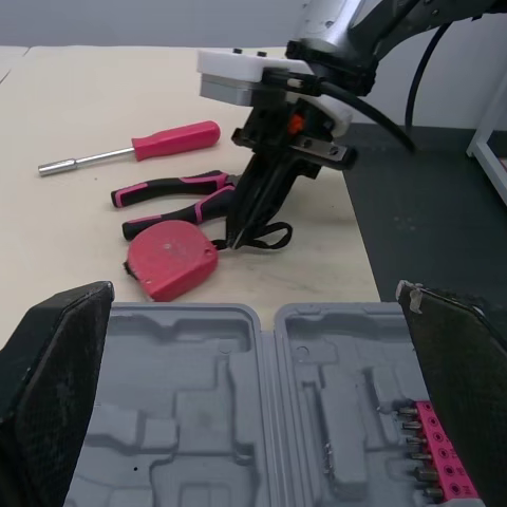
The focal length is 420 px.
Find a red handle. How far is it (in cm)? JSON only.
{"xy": [196, 136], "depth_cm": 40.0}
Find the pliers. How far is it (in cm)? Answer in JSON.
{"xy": [216, 184], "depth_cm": 35.4}
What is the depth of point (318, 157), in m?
0.26
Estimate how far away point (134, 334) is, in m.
0.25
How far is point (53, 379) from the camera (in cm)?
6.6
